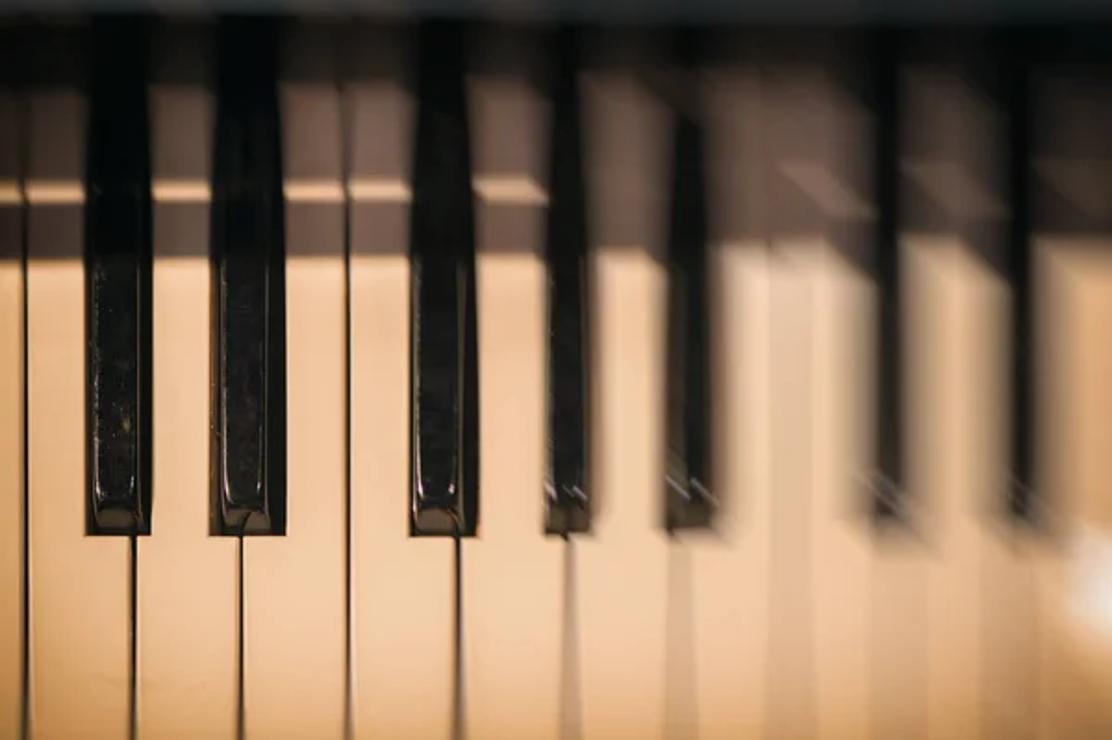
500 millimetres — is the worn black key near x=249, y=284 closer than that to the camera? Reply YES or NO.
YES
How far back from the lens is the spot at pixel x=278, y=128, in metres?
0.291
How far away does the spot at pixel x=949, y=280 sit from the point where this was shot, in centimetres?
29.3
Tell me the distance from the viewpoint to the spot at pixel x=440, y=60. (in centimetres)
29.1
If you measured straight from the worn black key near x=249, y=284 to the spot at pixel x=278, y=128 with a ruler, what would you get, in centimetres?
3.1
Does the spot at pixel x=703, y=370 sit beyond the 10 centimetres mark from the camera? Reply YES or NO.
YES
